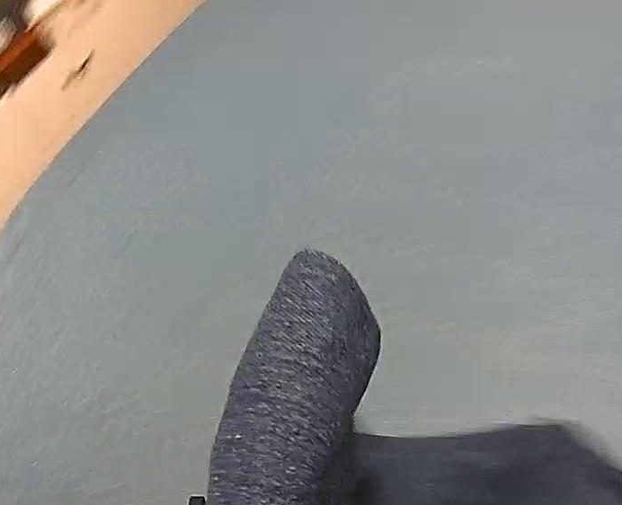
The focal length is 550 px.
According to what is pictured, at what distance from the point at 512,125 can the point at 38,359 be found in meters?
0.550

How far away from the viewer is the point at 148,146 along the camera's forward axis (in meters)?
0.742

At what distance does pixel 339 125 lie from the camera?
2.005 feet

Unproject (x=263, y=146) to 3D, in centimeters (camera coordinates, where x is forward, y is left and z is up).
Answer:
(63.4, 5.2, 12.4)

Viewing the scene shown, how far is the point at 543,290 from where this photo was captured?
395 millimetres

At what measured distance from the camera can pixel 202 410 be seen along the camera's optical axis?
425 millimetres

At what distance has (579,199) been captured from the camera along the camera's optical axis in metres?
0.439

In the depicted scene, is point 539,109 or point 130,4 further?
point 130,4

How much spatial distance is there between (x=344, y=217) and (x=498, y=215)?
0.139 metres

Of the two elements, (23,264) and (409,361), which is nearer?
(409,361)

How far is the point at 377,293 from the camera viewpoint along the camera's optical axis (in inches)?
17.45

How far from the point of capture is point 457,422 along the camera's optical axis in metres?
0.351

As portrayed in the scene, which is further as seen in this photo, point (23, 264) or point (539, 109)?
point (23, 264)

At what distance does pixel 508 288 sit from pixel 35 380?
18.35 inches

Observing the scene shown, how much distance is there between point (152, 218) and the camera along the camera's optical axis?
622 mm

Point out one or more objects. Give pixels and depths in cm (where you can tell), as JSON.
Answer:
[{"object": "bed", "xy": [510, 145], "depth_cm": 50.8}, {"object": "pants", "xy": [295, 396]}]

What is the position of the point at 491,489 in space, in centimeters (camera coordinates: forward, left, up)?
(30.2, -11.3, -13.7)

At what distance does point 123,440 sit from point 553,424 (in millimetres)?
340
